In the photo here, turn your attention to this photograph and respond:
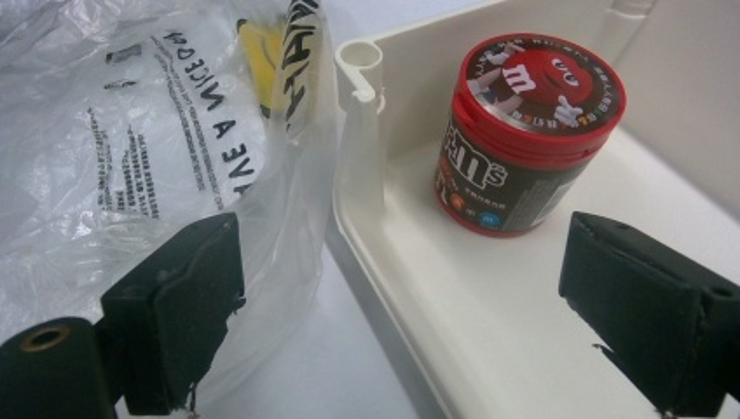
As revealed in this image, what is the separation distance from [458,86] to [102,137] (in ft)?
0.676

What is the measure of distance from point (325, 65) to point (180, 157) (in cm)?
10.0

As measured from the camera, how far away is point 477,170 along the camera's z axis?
16.1cm

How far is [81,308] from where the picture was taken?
14.3cm

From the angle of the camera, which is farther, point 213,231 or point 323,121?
point 323,121

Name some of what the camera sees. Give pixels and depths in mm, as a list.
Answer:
- red candy tub (527, 133): 136 mm

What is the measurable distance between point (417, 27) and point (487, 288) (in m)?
0.122

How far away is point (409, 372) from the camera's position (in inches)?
6.27

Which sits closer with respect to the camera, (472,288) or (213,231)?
(213,231)

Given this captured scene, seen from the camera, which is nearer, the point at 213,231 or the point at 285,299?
the point at 213,231

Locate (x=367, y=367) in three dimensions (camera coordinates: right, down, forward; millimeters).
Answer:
(-1, 68, 162)

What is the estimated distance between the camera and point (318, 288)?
7.03 inches

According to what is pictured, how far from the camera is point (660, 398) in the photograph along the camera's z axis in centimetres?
7.0

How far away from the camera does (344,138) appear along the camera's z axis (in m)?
0.153

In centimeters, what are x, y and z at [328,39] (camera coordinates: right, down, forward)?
(-2.3, -9.9, 22.1)

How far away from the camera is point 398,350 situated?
16.4 cm

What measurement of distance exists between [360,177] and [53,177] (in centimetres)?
17.2

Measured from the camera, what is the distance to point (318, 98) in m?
0.179
